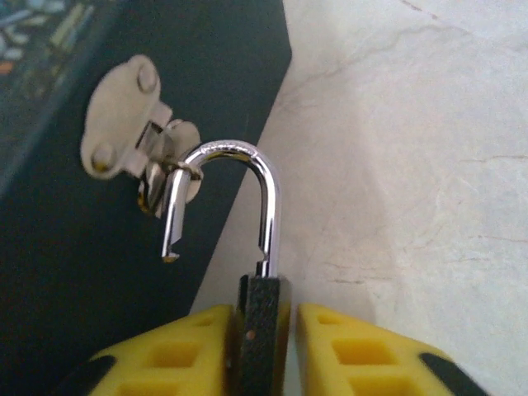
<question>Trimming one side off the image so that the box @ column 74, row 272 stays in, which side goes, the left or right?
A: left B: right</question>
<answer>B</answer>
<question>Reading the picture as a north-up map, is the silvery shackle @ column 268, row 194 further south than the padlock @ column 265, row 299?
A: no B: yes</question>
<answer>A</answer>
